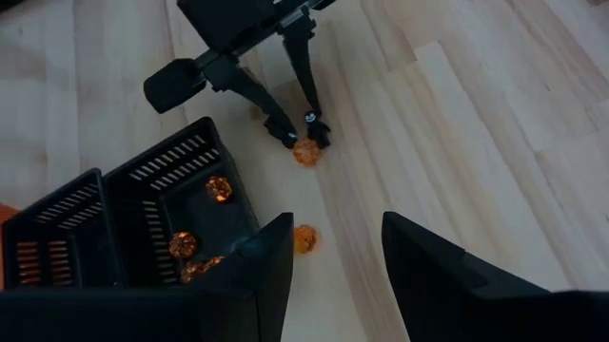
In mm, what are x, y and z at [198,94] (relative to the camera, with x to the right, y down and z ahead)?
(-116, -85, 328)

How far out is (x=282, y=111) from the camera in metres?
0.268

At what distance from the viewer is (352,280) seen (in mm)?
241

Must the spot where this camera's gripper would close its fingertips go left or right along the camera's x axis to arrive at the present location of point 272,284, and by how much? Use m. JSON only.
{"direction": "left", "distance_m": 0.019}

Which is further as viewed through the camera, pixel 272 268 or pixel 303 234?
pixel 303 234

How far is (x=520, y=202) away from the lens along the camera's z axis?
0.746 feet

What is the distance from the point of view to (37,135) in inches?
14.54

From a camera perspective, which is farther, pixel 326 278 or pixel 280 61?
pixel 280 61

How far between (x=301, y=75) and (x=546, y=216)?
213mm

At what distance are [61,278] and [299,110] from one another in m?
0.273

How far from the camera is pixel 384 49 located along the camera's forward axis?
28.8 centimetres

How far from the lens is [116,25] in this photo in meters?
0.390

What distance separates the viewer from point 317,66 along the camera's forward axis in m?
0.302

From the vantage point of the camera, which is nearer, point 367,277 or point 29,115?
point 367,277

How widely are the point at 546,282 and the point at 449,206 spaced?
0.079 metres

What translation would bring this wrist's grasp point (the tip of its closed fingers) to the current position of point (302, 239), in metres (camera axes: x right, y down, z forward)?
(-0.015, 0.035, 0.144)

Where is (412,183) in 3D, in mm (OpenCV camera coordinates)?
(85, 8, 250)

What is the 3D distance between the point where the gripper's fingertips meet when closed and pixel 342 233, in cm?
14.8

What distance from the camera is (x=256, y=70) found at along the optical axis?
31.8 centimetres

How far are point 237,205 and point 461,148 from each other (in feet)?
0.648

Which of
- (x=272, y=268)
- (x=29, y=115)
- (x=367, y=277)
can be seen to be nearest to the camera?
(x=272, y=268)

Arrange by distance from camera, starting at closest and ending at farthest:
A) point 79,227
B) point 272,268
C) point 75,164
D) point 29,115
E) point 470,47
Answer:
point 272,268
point 470,47
point 79,227
point 75,164
point 29,115

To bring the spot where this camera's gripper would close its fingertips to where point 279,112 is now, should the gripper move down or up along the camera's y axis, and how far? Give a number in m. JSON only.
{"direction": "up", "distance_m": 0.072}

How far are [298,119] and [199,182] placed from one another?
0.113 metres

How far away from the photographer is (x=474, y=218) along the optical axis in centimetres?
23.2

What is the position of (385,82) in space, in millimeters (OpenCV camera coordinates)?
(71, -84, 280)

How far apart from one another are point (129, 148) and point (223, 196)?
0.437 feet
